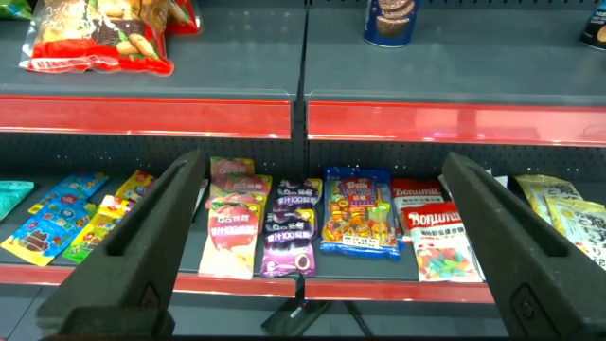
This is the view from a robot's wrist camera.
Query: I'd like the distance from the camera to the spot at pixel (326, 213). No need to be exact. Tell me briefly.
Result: Looking through the camera, the spot at pixel (326, 213) is about 67 cm away.
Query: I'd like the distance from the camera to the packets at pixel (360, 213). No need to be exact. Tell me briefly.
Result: Looking through the camera, the packets at pixel (360, 213) is about 67 cm away.
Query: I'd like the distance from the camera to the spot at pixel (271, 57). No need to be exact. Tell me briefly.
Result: Looking through the camera, the spot at pixel (271, 57) is about 39 cm away.
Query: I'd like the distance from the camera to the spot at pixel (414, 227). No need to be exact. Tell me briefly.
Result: Looking through the camera, the spot at pixel (414, 227) is about 65 cm away.
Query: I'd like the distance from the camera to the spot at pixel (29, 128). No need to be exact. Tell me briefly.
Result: Looking through the camera, the spot at pixel (29, 128) is about 35 cm away.
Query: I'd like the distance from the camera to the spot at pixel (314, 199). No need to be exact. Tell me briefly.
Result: Looking through the camera, the spot at pixel (314, 199) is about 72 cm away.
